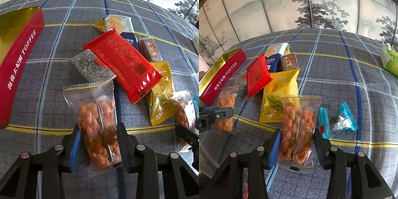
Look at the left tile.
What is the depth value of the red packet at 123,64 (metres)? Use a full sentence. The distance between the lens and the red packet at 123,64 is 0.148 m.
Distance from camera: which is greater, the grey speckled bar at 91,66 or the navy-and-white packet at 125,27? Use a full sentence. Measured from the camera, the farther of the grey speckled bar at 91,66 and the navy-and-white packet at 125,27 is the navy-and-white packet.
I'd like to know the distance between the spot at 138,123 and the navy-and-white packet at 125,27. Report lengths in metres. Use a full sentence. The spot at 138,123 and the navy-and-white packet at 125,27 sit about 0.166 m from each other.
